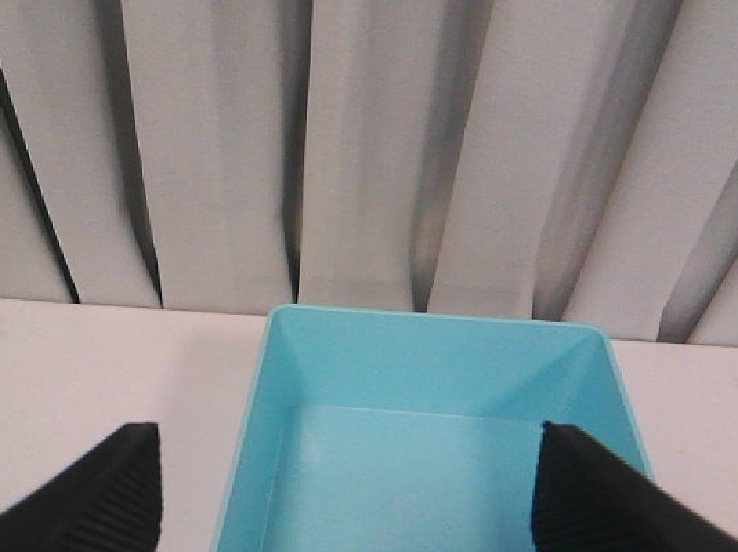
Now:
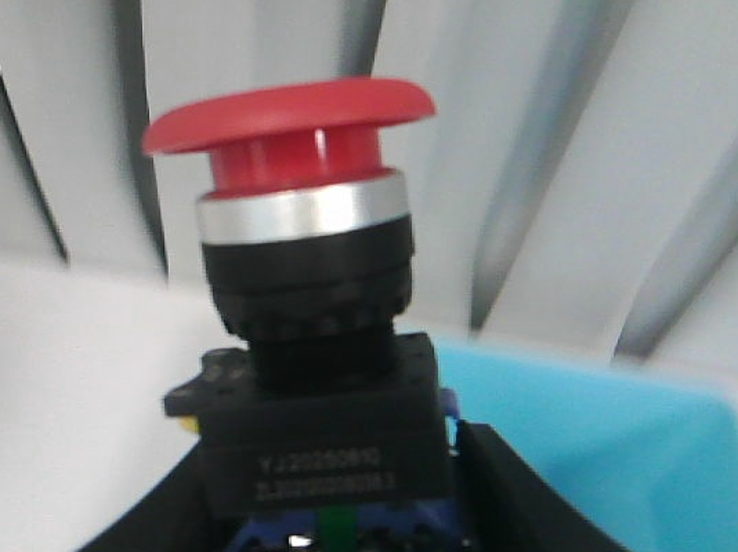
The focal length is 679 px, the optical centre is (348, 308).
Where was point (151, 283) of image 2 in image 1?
[150, 313]
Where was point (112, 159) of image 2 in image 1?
[114, 210]
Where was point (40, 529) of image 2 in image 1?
hidden
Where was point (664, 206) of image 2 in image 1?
[535, 192]
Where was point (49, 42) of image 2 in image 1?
[63, 123]
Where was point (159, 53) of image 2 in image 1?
[147, 122]
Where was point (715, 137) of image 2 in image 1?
[557, 135]
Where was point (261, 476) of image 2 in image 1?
moved
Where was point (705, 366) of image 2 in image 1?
[603, 322]
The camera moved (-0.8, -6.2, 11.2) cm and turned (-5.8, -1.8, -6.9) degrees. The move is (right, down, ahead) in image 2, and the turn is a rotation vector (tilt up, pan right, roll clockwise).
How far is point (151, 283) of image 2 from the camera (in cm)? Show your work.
In image 1: (150, 313)
Lens distortion: small
With the camera's turn undone = (150, 313) rotated by (5.8, 1.8, 6.9) degrees = (177, 222)
Parallax in y = 222 - 283 = -61 px
Pixels from centre = 222 - 308 = -86 px
Depth = (focal length · move down - pixels from centre · move ahead) / parallax = (679 · (-6.2) - (-86) · 11.2) / (-61) = (-4209.8 - (-963.2)) / (-61) = -3246.6 / (-61) = 53.2 cm
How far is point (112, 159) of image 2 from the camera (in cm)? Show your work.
In image 1: (114, 210)
Lens distortion: small
With the camera's turn undone = (114, 210) rotated by (5.8, 1.8, 6.9) degrees = (150, 113)
Parallax in y = 113 - 159 = -46 px
Pixels from centre = 113 - 308 = -195 px
Depth = (focal length · move down - pixels from centre · move ahead) / parallax = (679 · (-6.2) - (-195) · 11.2) / (-46) = (-4209.8 - (-2184)) / (-46) = -2025.8 / (-46) = 44.0 cm
